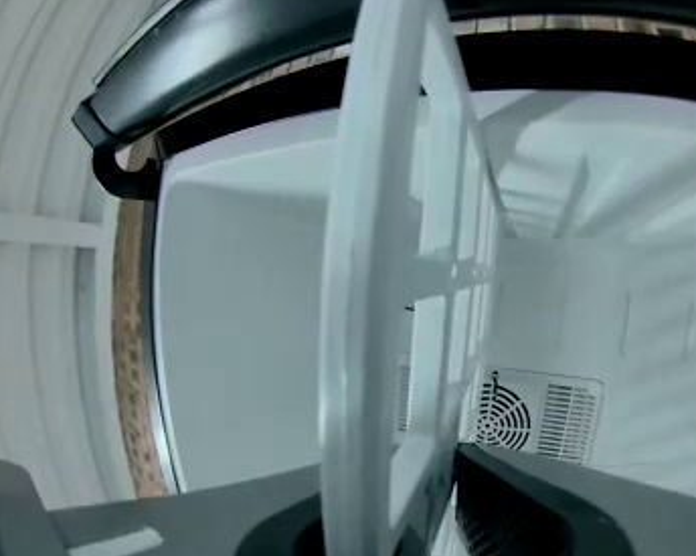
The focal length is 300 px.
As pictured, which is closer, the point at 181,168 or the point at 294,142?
the point at 294,142

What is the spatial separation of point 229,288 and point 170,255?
37 mm

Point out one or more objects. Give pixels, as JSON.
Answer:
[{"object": "shelf", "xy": [395, 375]}]

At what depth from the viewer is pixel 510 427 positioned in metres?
0.23

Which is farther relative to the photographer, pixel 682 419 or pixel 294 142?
pixel 682 419

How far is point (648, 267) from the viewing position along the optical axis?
170 mm

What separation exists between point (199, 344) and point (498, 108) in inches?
7.00

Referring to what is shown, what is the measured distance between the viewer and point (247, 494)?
0.07 m

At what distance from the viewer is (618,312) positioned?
185 millimetres

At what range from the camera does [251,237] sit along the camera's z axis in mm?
189

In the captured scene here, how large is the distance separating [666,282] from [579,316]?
0.271 feet

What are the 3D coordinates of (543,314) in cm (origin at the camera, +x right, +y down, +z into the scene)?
(16.5, 3.0, 22.2)

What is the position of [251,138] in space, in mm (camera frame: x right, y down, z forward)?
(-38, -52, 114)

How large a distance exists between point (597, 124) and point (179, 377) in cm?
20.9

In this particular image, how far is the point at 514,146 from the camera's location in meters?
0.08

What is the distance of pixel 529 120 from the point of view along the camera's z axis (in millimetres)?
62

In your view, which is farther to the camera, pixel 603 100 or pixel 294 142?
pixel 294 142

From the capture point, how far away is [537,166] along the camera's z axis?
8.0 centimetres
